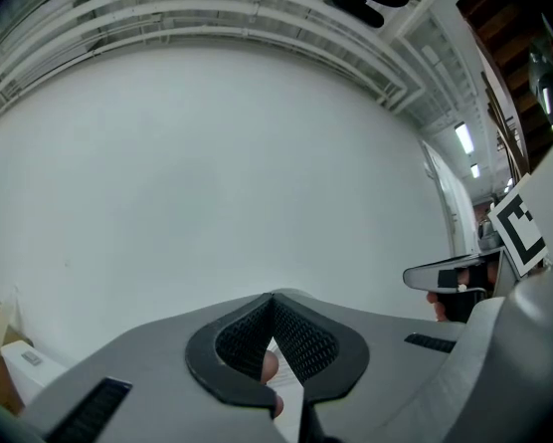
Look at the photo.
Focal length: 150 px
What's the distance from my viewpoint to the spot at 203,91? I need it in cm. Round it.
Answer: 52 centimetres
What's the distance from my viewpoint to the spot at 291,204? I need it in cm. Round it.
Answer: 52 centimetres
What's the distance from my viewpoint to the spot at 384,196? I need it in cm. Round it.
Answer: 72 centimetres
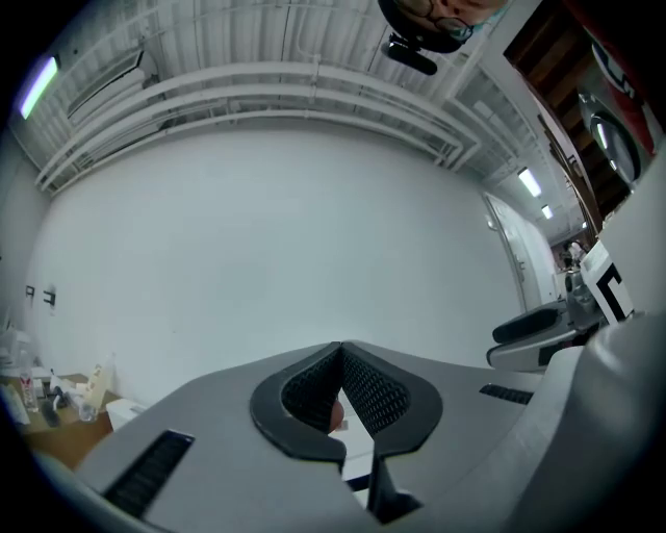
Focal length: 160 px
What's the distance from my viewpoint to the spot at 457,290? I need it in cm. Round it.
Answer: 82 centimetres
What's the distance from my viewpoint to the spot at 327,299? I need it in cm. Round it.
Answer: 65 centimetres
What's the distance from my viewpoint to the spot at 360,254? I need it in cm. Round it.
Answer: 76 centimetres
